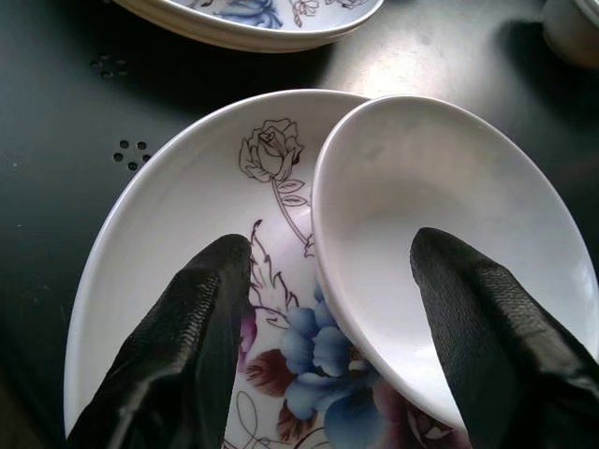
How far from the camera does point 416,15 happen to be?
312mm

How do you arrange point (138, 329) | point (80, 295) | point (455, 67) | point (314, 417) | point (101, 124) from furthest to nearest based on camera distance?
point (455, 67) → point (101, 124) → point (314, 417) → point (80, 295) → point (138, 329)

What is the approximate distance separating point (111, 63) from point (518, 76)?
0.326 m

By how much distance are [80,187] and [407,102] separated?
5.61 inches

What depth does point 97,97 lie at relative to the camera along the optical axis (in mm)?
176

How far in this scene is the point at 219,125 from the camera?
0.501 ft

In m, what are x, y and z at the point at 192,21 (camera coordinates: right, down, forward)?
(-0.049, -0.091, 0.172)

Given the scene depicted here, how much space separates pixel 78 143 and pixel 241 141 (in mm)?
71

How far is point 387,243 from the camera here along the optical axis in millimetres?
184

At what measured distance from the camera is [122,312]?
123 millimetres

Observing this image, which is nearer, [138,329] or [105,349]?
[138,329]

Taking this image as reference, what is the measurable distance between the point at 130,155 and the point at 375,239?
0.119 meters

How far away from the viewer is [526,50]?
0.359 metres

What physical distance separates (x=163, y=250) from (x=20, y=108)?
92 mm

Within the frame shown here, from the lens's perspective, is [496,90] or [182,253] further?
[496,90]

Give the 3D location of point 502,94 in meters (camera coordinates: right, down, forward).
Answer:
(0.167, -0.105, 0.309)

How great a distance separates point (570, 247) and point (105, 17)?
25.4cm

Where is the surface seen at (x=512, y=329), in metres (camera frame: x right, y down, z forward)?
(0.035, 0.018, 0.061)

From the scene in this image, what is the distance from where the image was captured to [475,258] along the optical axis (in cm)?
8.0

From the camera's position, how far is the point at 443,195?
0.192m

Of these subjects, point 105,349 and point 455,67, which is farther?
point 455,67

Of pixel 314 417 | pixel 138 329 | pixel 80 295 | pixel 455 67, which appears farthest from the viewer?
pixel 455 67

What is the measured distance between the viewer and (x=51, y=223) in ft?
0.478
